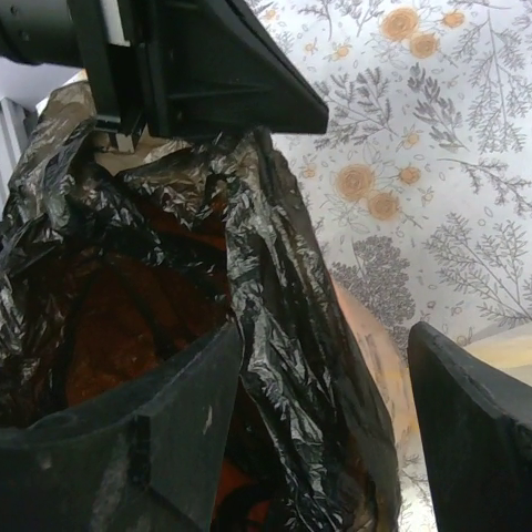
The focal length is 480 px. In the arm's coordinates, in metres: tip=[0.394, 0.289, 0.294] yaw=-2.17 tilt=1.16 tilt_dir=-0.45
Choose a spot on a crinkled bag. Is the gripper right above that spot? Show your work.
Crinkled bag: at (160, 249)
Where the gripper would land: (354, 342)
Error right in the image ≈ -0.124 m
Error up in the image ≈ 0.062 m
Image right, in the arm's axes = (cos(yaw), sin(yaw)) = (cos(-2.17), sin(-2.17)) = (-0.564, -0.826)
Image up, in the arm's axes = (-sin(yaw), cos(yaw)) = (0.826, -0.564)
Move = error right × image right + error up × image up = -0.124 × (-0.564, -0.826) + 0.062 × (0.826, -0.564) = (0.121, 0.067) m
New position = tip + move = (0.394, 0.289) + (0.121, 0.067) = (0.515, 0.356) m
Distance to move = √(0.121² + 0.067²) = 0.138 m
Lined up (within 0.02 m)? 0.138 ≥ 0.02, so no
